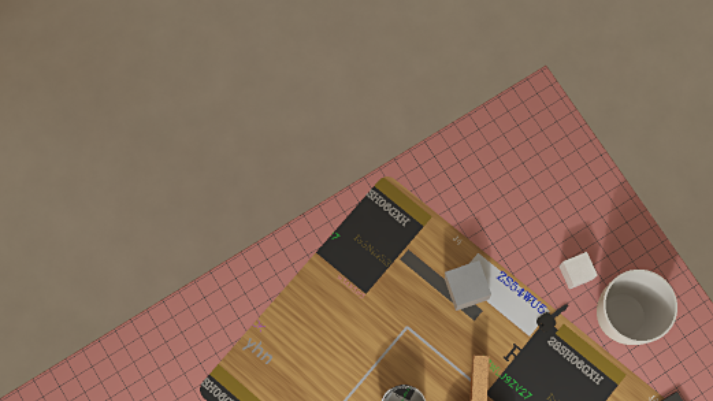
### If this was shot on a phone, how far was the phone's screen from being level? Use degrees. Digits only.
16

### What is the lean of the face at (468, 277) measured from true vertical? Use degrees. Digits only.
90

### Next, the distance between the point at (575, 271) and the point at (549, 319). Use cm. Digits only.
7.5

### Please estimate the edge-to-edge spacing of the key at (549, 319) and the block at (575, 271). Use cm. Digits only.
2.1

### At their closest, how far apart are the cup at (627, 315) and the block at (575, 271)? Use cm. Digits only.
2.1

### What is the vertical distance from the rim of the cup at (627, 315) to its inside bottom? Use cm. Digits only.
9.5

